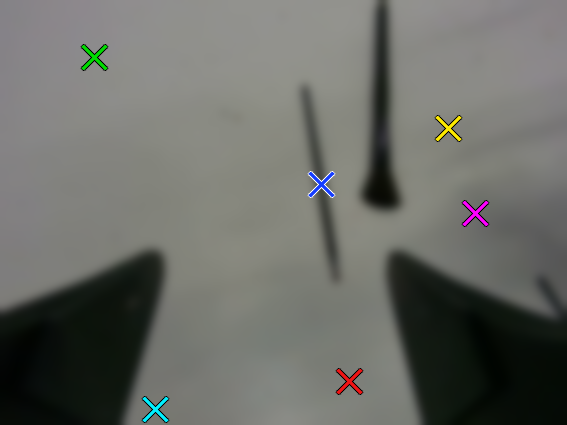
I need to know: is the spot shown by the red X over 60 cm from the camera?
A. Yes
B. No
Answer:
B
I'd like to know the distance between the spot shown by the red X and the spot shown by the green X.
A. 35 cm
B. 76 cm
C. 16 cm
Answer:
A
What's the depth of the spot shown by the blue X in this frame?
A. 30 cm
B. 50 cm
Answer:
A
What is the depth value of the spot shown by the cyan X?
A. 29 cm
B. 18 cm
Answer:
A
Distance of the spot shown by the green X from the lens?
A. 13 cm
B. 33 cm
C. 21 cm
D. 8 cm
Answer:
B
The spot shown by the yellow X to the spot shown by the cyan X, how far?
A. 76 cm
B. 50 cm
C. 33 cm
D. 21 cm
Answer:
C
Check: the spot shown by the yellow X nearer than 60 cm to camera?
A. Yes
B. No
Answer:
A
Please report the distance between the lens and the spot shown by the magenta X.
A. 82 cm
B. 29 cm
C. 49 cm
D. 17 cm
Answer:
B
